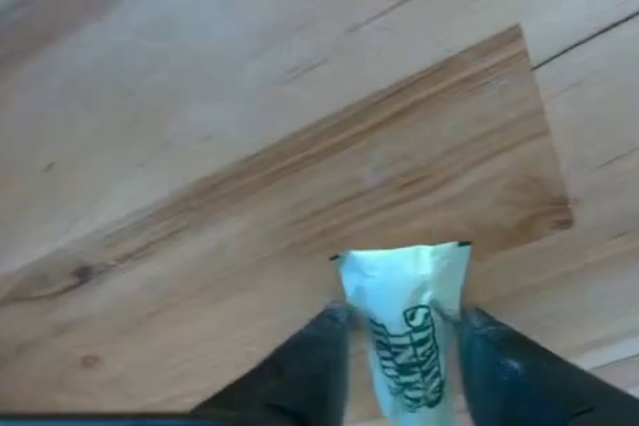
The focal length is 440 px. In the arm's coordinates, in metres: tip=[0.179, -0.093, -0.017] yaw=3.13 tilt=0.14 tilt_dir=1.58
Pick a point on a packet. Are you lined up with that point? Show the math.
Packet: at (402, 358)
Going straight down, the gripper lands at: (409, 327)
Gap right in the picture ≈ -0.003 m
Gap up in the picture ≈ 0.002 m
Picture right, in the arm's axes = (cos(yaw), sin(yaw)) = (cos(3.13), sin(3.13)) = (-1.000, 0.012)
Picture up, in the arm's axes = (-sin(yaw), cos(yaw)) = (-0.012, -1.000)
Move = gap right × picture right + gap up × picture up = -0.003 × (-1.000, 0.012) + 0.002 × (-0.012, -1.000) = (0.003, -0.002) m
Goal = tip + move = (0.179, -0.093) + (0.003, -0.002) = (0.182, -0.095) m
Length of the move = √(0.003² + (-0.002)²) = 0.004 m
Lined up (within 0.02 m)? 0.004 < 0.02, so yes
